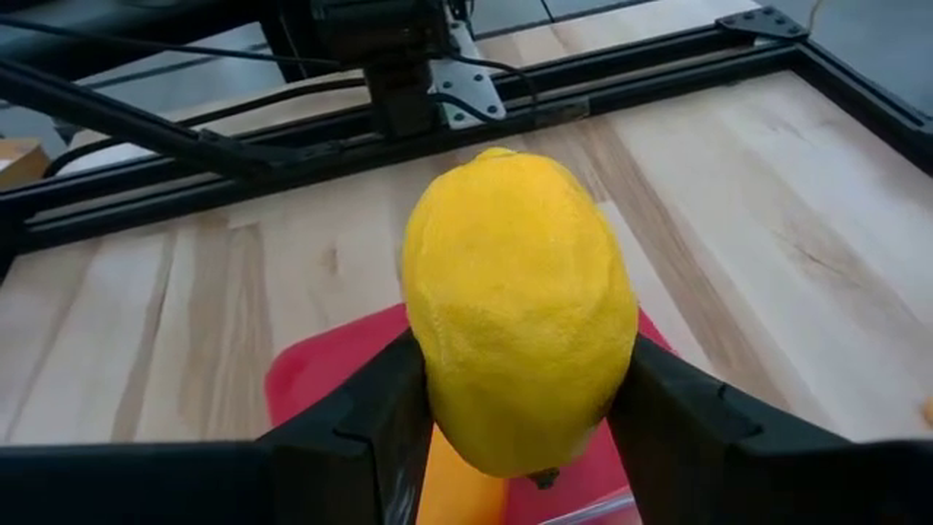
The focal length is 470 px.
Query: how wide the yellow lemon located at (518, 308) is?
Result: 4.0 cm
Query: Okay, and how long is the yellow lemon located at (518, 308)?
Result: 6.1 cm
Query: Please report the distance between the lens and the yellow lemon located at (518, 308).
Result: 7.8 cm
